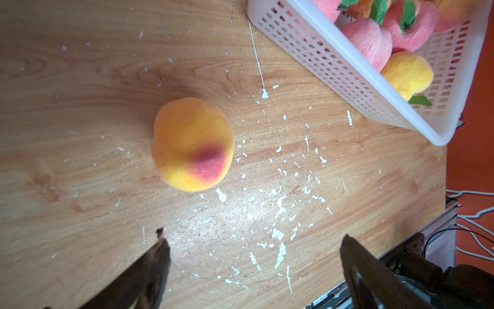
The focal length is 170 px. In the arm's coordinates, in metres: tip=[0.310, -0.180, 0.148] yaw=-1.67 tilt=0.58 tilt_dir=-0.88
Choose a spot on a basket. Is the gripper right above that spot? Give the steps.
Basket: at (292, 22)
Where the gripper would land: (205, 186)
Error right in the image: about 0.073 m
Error up in the image: about 0.160 m
Image right, in the arm's axes = (cos(yaw), sin(yaw)) = (cos(-1.67), sin(-1.67)) = (-0.099, -0.995)
Image up, in the arm's axes = (-sin(yaw), cos(yaw)) = (0.995, -0.099)
Move = error right * image right + error up * image up = 0.073 * (-0.099, -0.995) + 0.160 * (0.995, -0.099) = (0.152, -0.088) m
Goal = tip + move = (0.310, -0.180) + (0.152, -0.088) = (0.462, -0.268) m
Distance to move = sqrt(0.152^2 + (-0.088)^2) = 0.176 m
Lined up (within 0.02 m)? 0.176 >= 0.02, so no
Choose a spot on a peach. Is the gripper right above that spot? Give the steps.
Peach: at (193, 140)
Where the gripper would land: (205, 186)
Error right in the image: about -0.021 m
Error up in the image: about 0.054 m
Image right, in the arm's axes = (cos(yaw), sin(yaw)) = (cos(-1.67), sin(-1.67)) = (-0.099, -0.995)
Image up, in the arm's axes = (-sin(yaw), cos(yaw)) = (0.995, -0.099)
Move = error right * image right + error up * image up = -0.021 * (-0.099, -0.995) + 0.054 * (0.995, -0.099) = (0.056, 0.016) m
Goal = tip + move = (0.310, -0.180) + (0.056, 0.016) = (0.366, -0.164) m
Distance to move = sqrt(0.056^2 + 0.016^2) = 0.058 m
Lined up (within 0.02 m)? 0.058 >= 0.02, so no
